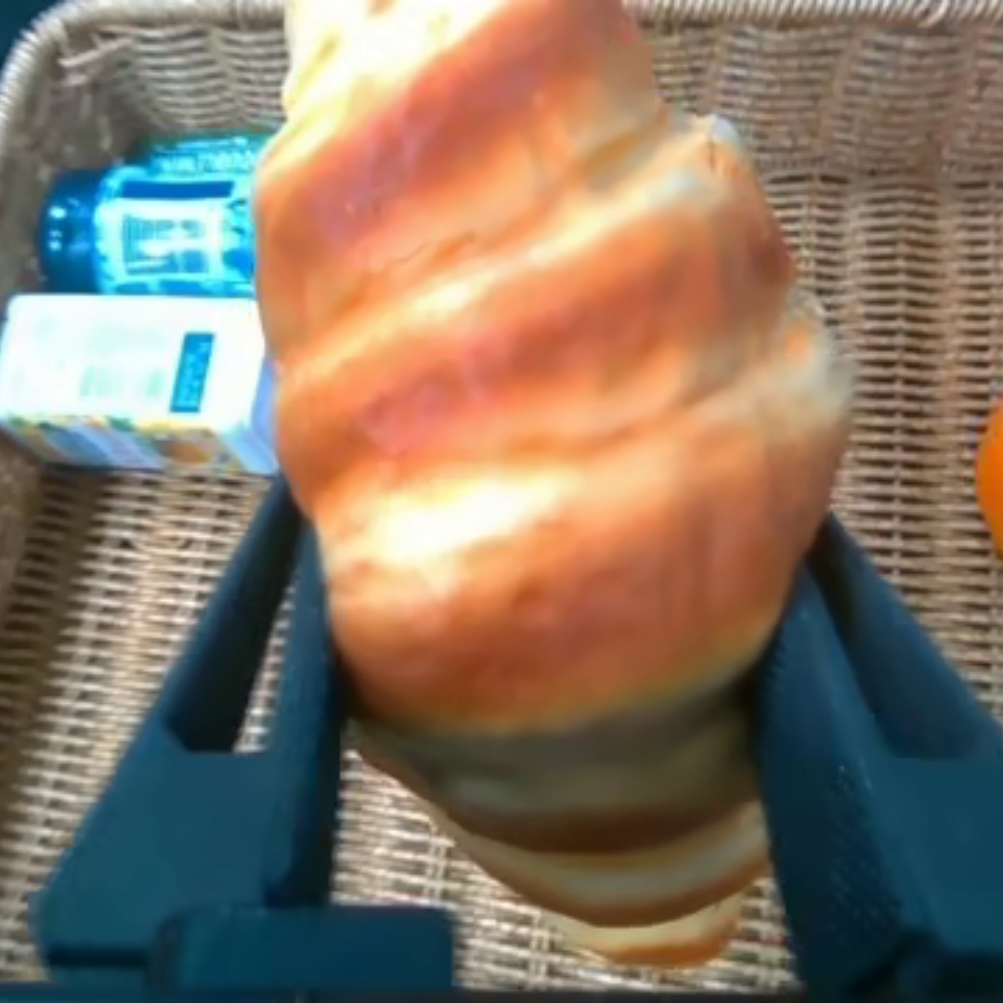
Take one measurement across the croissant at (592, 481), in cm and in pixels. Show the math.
Physical span ≈ 5.6 cm
Opposite edges: (291, 481), (831, 481)
Apparent span = 831 - 291 = 540 px
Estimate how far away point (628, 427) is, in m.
0.084
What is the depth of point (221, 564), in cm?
27.6
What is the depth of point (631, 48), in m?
0.089
